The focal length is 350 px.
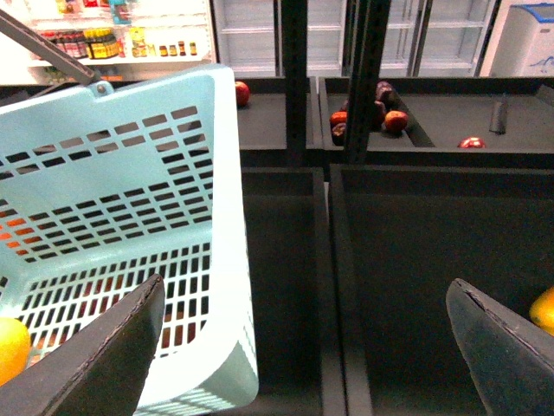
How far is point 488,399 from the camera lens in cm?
8.4

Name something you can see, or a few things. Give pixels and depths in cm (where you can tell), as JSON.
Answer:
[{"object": "bench", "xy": [415, 242]}, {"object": "basket", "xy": [173, 95], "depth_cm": 32.4}]

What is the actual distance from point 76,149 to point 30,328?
8.05 inches

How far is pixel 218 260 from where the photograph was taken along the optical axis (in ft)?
0.545

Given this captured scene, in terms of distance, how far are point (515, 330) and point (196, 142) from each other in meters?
0.321

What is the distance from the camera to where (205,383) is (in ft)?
0.446

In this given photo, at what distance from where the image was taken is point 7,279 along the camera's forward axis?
39.4 centimetres

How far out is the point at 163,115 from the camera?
33.5 cm

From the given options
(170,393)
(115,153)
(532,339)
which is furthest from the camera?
(115,153)

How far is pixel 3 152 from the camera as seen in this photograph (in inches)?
13.05

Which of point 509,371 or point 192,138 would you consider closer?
point 509,371

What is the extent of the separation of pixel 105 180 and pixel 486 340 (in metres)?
0.369

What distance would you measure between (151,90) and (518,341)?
1.079 ft

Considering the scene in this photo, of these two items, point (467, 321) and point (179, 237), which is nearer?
point (467, 321)

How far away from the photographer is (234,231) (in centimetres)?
17.8

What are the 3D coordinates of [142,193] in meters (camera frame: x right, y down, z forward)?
(-0.152, -0.021, 0.389)

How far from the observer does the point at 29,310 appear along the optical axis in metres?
0.383

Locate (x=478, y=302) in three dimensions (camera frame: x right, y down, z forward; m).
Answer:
(0.051, 0.023, 0.086)
